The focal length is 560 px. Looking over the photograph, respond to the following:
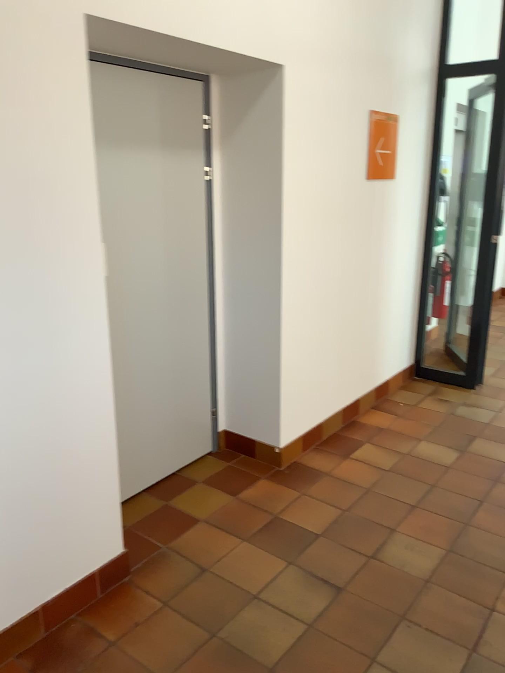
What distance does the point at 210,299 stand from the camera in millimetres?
3207

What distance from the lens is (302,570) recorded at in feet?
7.62

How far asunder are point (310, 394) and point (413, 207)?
1813 mm

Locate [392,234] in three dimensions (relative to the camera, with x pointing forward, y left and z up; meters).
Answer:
(4.07, -1.02, 0.69)

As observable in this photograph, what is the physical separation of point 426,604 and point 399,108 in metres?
3.13

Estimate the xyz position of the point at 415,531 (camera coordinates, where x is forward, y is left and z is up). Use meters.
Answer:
(2.58, -0.76, -0.93)

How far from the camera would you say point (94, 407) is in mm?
2096

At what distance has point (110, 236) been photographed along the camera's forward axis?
2.55m

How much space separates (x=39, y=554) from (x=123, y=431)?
0.87 meters

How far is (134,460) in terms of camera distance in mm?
2885

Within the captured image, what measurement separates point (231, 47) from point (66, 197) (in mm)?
1089

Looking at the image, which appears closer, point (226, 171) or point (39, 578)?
point (39, 578)

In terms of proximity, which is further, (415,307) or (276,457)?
(415,307)

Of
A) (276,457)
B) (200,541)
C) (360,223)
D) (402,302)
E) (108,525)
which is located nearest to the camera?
(108,525)

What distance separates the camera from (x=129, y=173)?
257 cm

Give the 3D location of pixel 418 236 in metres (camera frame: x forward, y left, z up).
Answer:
(4.39, -1.31, 0.73)

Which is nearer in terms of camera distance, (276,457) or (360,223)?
(276,457)

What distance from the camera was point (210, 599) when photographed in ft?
7.09

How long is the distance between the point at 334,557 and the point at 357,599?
255 mm

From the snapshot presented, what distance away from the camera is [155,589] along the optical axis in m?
2.21

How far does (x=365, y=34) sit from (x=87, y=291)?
2442mm

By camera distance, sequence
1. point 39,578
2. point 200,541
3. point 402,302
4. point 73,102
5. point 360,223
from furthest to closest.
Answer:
point 402,302 > point 360,223 > point 200,541 > point 39,578 > point 73,102

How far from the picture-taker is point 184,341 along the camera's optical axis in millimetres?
3074
